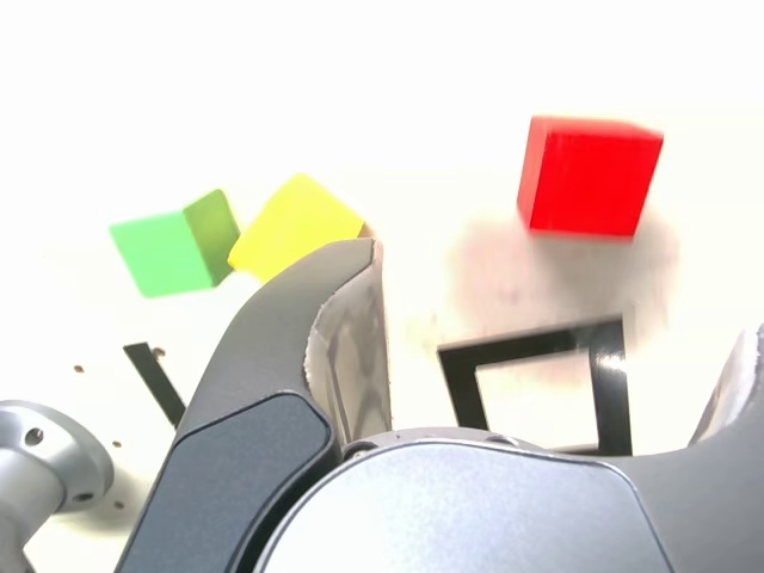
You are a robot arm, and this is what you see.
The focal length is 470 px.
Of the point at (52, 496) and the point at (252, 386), the point at (252, 386) is higher.
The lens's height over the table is 219 millimetres.
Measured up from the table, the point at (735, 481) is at 177 millimetres.
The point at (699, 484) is 178 millimetres above the table.
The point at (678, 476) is 177 millimetres above the table.
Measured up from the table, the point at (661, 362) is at 0 millimetres.
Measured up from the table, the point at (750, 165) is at 0 millimetres.
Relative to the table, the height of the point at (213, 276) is 37 millimetres.
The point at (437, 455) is 176 millimetres above the table.
